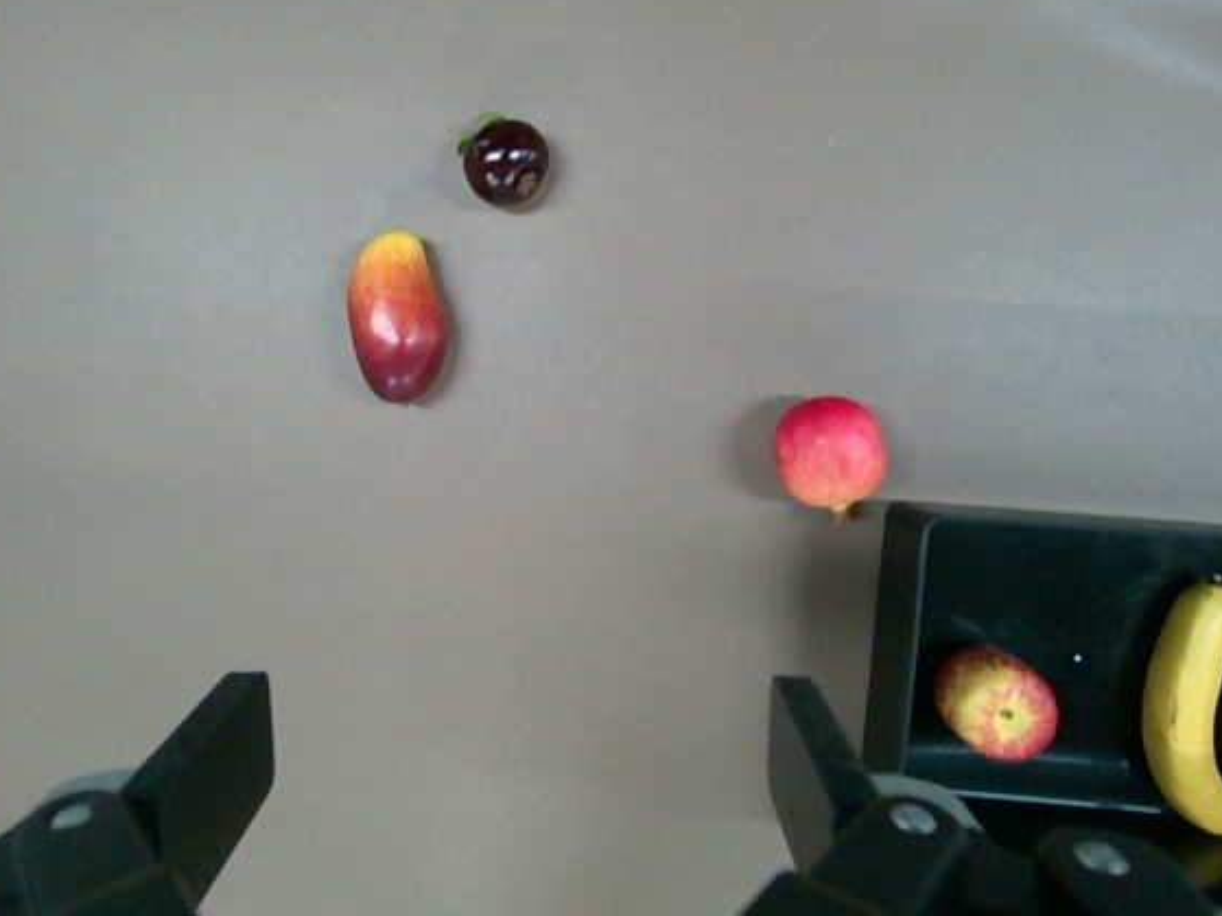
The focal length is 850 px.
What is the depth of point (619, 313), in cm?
63.2
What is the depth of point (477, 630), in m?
0.654
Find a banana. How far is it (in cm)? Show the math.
Position in the image: (1190, 659)
Edge pixels: (1178, 596), (1211, 832)
Apparent size = sqrt((1211 - 1178)^2 + (832 - 596)^2) = 238 px
Real size ≈ 17.0 cm
Depth = focal length * real size / apparent size = 850 * 17.0 / 238 = 60.7 cm
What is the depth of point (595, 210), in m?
0.628
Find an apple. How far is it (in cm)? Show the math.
Position in the image: (995, 702)
Edge pixels: (961, 738), (1031, 669)
Apparent size = sqrt((1031 - 961)^2 + (738 - 669)^2) = 98 px
Real size ≈ 6.7 cm
Depth = focal length * real size / apparent size = 850 * 6.7 / 98 = 58.1 cm
